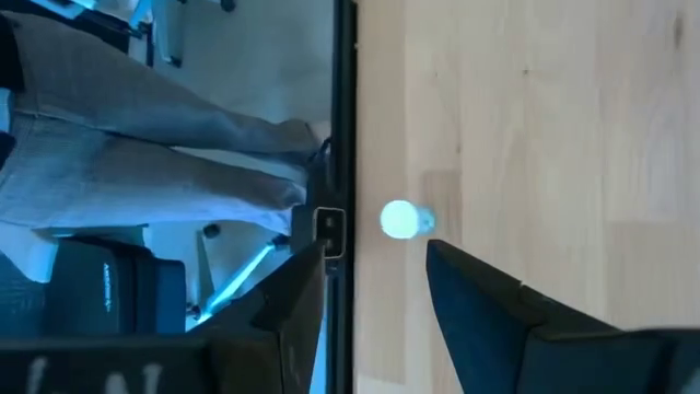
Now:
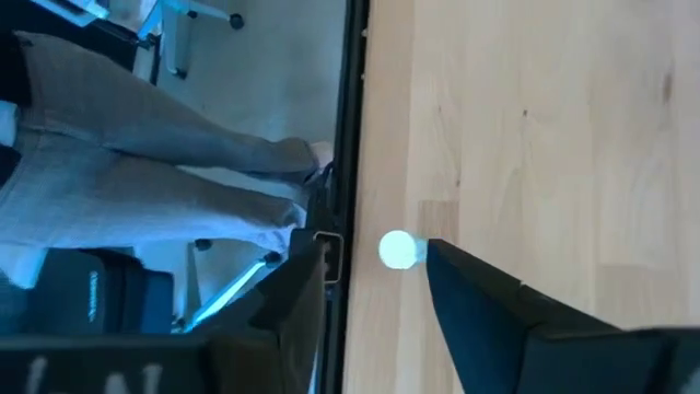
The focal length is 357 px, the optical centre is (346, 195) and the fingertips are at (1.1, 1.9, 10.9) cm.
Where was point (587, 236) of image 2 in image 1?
[595, 195]
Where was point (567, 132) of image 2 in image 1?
[570, 88]
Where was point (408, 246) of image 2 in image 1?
[410, 216]
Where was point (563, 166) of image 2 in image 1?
[568, 124]
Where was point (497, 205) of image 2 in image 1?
[500, 169]
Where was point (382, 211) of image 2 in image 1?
[382, 182]
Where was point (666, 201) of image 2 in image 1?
[677, 154]
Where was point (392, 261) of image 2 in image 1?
[394, 230]
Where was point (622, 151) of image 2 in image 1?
[631, 104]
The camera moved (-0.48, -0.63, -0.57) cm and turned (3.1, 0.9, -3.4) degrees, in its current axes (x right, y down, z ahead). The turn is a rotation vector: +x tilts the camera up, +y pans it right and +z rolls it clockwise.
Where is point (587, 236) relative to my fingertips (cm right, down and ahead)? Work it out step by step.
In image 1: (595, 195)
Lens distortion: small
Without the rotation = (595, 195) rotated by (-3.1, -0.9, 3.4) degrees = (586, 229)
Disparity in y = 229 − 236 = -7 px, too small to triangulate
Estimated depth ≈ 24.9 cm
Right of the camera ≈ 17.1 cm
Down from the camera ≈ 2.9 cm
From the fingertips = (right, down, depth) − fingertips = (17.1, 2.9, 24.9) − (1.1, 1.9, 10.9) = (16.0, 1.0, 14.0) cm
Between the fingers? no
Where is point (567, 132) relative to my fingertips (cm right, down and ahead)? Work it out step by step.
In image 1: (570, 88)
Lens distortion: small
Without the rotation = (570, 88) rotated by (-3.1, -0.9, 3.4) degrees = (565, 123)
Disparity in y = 123 − 132 = -9 px, too small to triangulate
Estimated depth ≈ 26.6 cm
Right of the camera = (x − centre x) × depth ÷ focal length = (567 − 346) × 26.6 ÷ 357 = 16.5 cm
Down from the camera = (y − centre y) × depth ÷ focal length = (132 − 195) × 26.6 ÷ 357 = -4.7 cm
From the fingertips = (right, down, depth) − fingertips = (16.5, -4.7, 26.6) − (1.1, 1.9, 10.9) = (15.4, -6.6, 15.7) cm
Between the fingers? no
